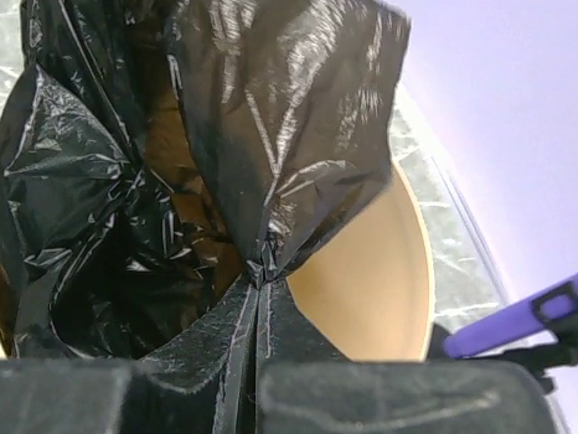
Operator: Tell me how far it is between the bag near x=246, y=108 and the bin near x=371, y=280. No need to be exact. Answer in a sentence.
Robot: Measured point to point, the bag near x=246, y=108 and the bin near x=371, y=280 are 22 centimetres apart.
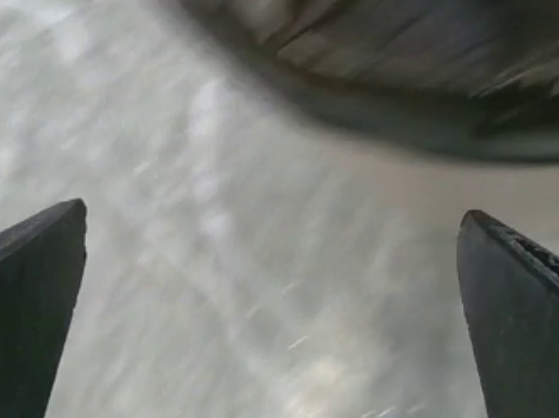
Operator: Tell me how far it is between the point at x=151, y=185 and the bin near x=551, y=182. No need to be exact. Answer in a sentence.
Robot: Measured point to point, the point at x=151, y=185 and the bin near x=551, y=182 are 23 centimetres apart.
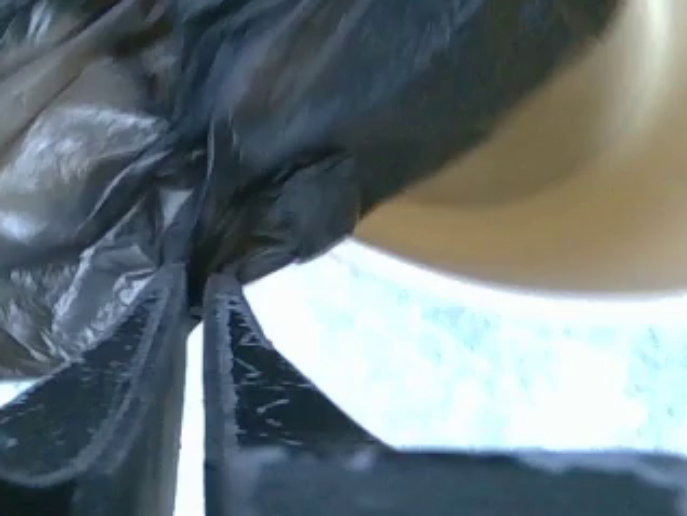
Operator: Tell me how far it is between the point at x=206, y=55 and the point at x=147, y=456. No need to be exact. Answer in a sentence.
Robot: Measured point to point, the point at x=206, y=55 and the point at x=147, y=456 are 6 centimetres apart.
